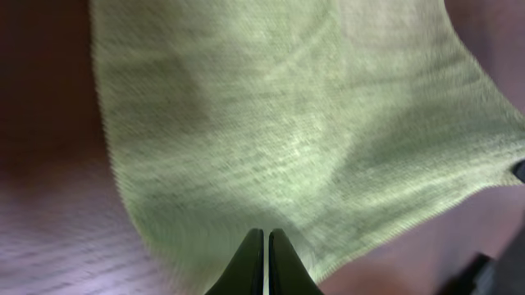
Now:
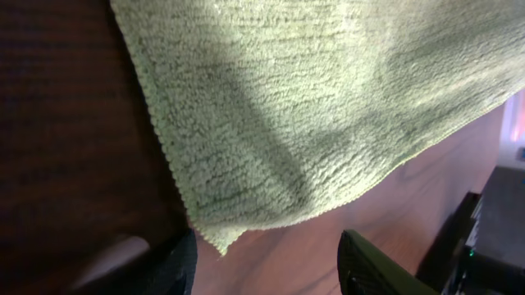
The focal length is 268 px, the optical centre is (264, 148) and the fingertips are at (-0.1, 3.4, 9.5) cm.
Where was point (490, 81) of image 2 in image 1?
[446, 185]
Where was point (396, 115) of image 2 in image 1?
[352, 213]
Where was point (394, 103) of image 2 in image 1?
[350, 201]
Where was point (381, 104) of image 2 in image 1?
[338, 202]
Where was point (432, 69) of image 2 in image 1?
[386, 174]
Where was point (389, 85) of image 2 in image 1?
[346, 185]
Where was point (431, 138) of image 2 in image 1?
[378, 236]
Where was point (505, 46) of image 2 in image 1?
[456, 158]
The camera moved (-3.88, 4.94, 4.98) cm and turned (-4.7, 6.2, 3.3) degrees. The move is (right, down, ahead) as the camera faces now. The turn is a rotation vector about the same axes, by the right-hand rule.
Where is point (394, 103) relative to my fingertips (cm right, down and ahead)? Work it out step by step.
Same point in image 1: (350, 201)
Lens distortion: small
Without the rotation = (350, 201) rotated by (4.7, -6.2, -3.3) degrees = (320, 173)
Disparity in x = 320 − 394 = -74 px
Pixels from centre = 320 − 264 = 56 px
Depth = (focal length × move right − pixels from centre × move ahead) / disparity = (268 × (-3.88) − 56 × 4.98) / (-74) = (-1039.84 − 278.88) / (-74) = -1318.72 / (-74) = 17.8 cm
Right of the camera = (x − centre x) × depth / focal length = (394 − 264) × 17.8 / 268 = 8.6 cm
Down from the camera = (y − centre y) × depth / focal length = (103 − 148) × 17.8 / 268 = -3.0 cm
From the fingertips = (right, down, depth) − fingertips = (8.6, -3.0, 17.8) − (-0.1, 3.4, 9.5) = (8.7, -6.4, 8.3) cm
Would closing now pinch that exact spot? no
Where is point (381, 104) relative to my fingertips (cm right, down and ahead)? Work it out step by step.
Same point in image 1: (338, 202)
Lens distortion: small
Without the rotation = (338, 202) rotated by (4.7, -6.2, -3.3) degrees = (309, 175)
Disparity in x = 309 − 381 = -72 px
Pixels from centre = 309 − 264 = 45 px
Depth = (focal length × move right − pixels from centre × move ahead) / disparity = (268 × (-3.88) − 45 × 4.98) / (-72) = (-1039.84 − 224.1) / (-72) = -1263.94 / (-72) = 17.6 cm
Right of the camera = (x − centre x) × depth / focal length = (381 − 264) × 17.6 / 268 = 7.7 cm
Down from the camera = (y − centre y) × depth / focal length = (104 − 148) × 17.6 / 268 = -2.9 cm
From the fingertips = (right, down, depth) − fingertips = (7.7, -2.9, 17.6) − (-0.1, 3.4, 9.5) = (7.8, -6.3, 8.1) cm
Would closing now pinch that exact spot? no
